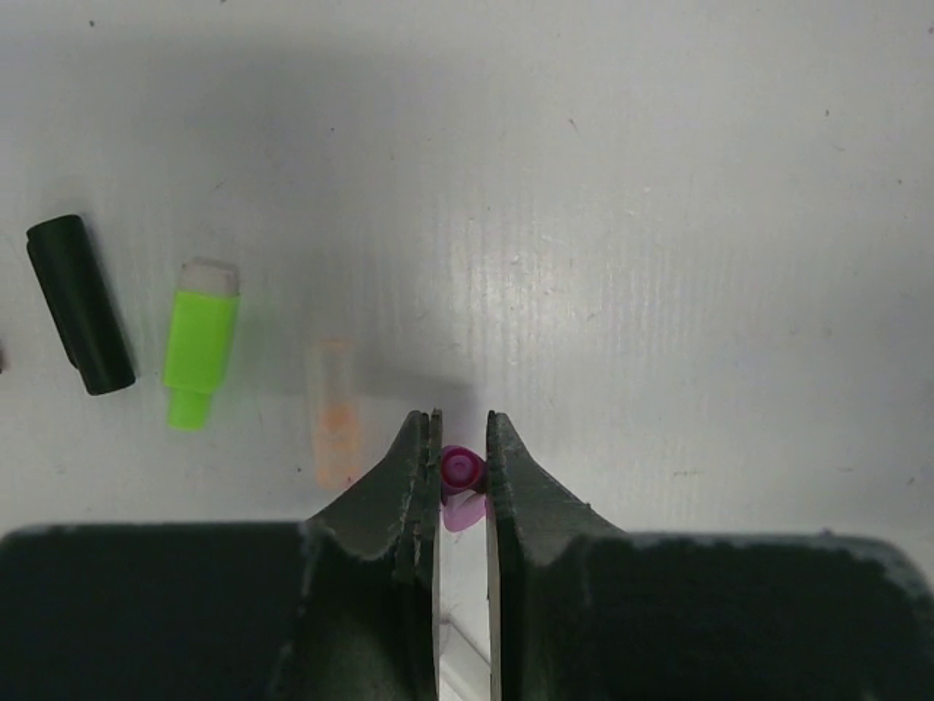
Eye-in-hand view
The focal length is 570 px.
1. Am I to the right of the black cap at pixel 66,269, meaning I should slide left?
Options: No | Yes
Yes
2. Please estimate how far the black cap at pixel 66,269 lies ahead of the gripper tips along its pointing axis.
1.5 centimeters
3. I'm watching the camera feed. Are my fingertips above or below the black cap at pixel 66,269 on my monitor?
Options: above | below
below
